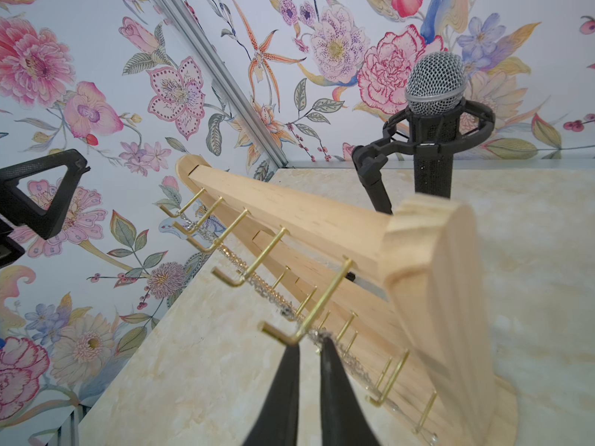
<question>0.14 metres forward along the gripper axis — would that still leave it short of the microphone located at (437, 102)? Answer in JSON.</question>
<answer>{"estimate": true}</answer>
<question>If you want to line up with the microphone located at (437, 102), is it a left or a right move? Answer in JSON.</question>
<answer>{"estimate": "right"}</answer>
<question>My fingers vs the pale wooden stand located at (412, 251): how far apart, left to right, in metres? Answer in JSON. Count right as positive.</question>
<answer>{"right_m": 0.022}</answer>
